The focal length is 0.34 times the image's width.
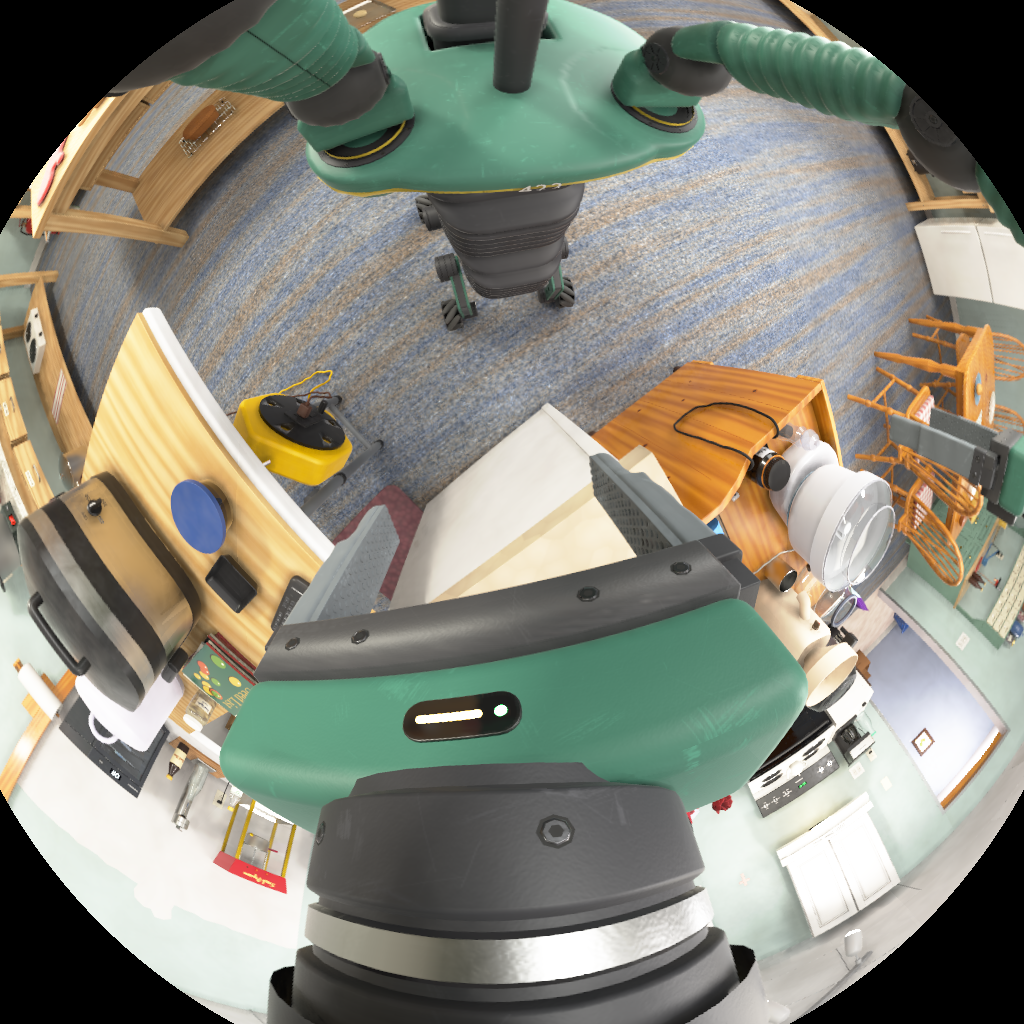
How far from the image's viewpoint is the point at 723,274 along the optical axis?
1.100 m

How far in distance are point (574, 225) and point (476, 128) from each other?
105.6 cm

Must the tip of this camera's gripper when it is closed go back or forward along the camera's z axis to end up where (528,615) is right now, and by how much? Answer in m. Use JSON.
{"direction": "back", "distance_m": 0.119}

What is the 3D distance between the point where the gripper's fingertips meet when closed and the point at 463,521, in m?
0.784

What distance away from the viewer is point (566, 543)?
0.536 m

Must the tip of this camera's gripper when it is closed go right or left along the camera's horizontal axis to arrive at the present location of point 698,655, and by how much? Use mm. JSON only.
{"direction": "right", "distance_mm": 41}

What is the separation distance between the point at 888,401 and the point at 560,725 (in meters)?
3.048

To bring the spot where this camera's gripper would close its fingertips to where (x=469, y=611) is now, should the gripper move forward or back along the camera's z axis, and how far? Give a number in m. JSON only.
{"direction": "back", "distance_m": 0.114}

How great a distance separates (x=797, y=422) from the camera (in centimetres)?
69.2

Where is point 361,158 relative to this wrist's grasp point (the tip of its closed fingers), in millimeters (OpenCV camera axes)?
(-171, -424, 56)

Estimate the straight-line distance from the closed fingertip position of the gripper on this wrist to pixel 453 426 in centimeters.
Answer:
123.1

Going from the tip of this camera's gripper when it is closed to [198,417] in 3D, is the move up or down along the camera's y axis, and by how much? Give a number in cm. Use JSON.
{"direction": "up", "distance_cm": 14.7}

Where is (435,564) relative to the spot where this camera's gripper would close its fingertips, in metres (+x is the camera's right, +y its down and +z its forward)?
(-0.181, 0.138, 0.677)

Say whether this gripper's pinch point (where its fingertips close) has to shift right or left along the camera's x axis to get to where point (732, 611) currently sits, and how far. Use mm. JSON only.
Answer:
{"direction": "right", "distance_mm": 51}

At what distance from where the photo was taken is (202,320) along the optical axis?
1.009 m

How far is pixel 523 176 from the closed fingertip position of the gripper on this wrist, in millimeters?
408

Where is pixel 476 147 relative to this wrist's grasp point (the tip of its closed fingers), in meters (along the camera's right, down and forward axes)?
(-0.030, -0.426, 0.068)

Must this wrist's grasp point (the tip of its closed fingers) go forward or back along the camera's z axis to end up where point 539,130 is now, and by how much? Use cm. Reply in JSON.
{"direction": "forward", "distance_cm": 5.8}

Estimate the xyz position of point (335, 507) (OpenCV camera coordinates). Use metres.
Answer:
(-0.802, -0.020, 1.459)

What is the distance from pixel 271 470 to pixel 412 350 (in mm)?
789
